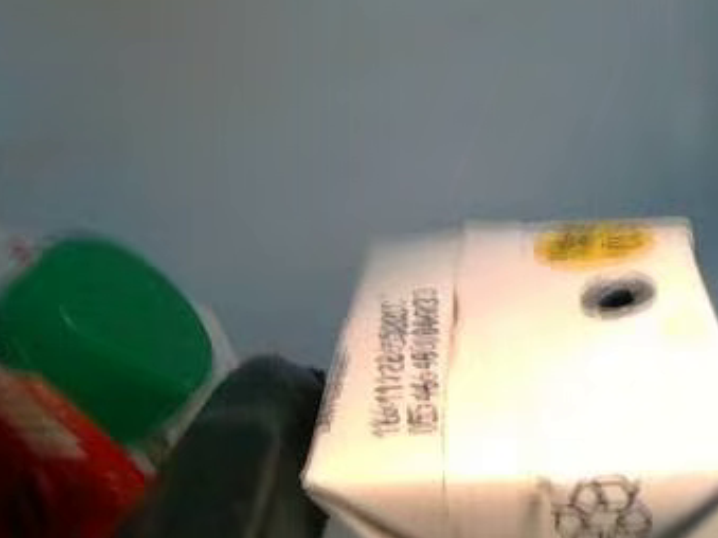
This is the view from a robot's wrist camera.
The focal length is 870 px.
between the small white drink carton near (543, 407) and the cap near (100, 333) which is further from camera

cap

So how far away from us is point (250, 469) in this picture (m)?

0.068

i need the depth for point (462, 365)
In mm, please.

76

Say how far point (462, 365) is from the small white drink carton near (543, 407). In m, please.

0.009

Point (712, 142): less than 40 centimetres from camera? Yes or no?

yes

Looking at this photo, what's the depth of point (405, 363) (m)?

0.078

